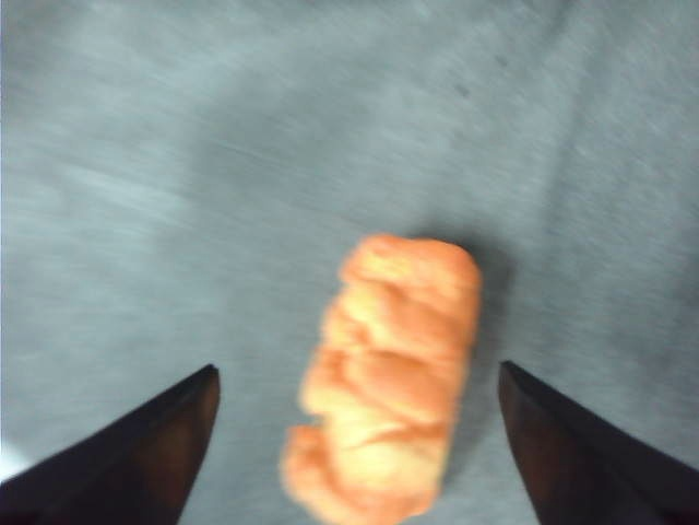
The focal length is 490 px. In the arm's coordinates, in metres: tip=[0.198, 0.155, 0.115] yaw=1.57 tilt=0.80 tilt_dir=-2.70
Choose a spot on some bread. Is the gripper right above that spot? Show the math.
Bread: at (388, 376)
Going straight down, the gripper lands at: (419, 394)
Error right in the image ≈ -0.010 m
Error up in the image ≈ 0.005 m
Image right, in the arm's axes = (cos(yaw), sin(yaw)) = (cos(1.57), sin(1.57)) = (0.001, 1.000)
Image up, in the arm's axes = (-sin(yaw), cos(yaw)) = (-1.000, 0.001)
Move = error right · image right + error up · image up = -0.010 · (0.001, 1.000) + 0.005 · (-1.000, 0.001) = (-0.005, -0.010) m
Target = tip + move = (0.198, 0.155) + (-0.005, -0.010) = (0.193, 0.145) m
Distance to move = √((-0.005)² + (-0.010)²) = 0.011 m
Lined up (within 0.02 m)? 0.011 < 0.02, so yes
